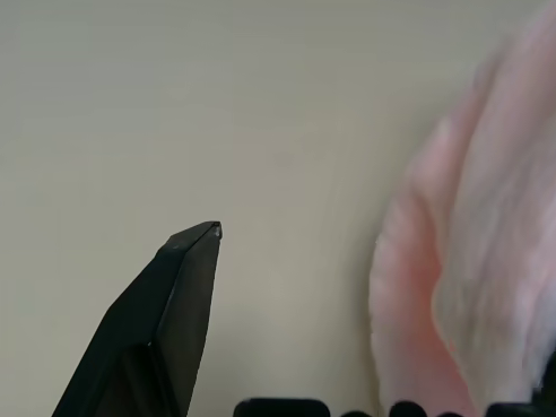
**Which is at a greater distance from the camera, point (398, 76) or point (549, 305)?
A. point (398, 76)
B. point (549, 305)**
A

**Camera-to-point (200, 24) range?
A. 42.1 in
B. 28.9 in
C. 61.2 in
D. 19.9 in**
D

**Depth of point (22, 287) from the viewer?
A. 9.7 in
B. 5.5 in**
A

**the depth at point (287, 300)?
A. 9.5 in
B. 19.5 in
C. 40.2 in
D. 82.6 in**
A

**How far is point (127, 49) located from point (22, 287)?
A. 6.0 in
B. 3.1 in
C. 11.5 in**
C

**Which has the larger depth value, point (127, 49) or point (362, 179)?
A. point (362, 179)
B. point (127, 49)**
B

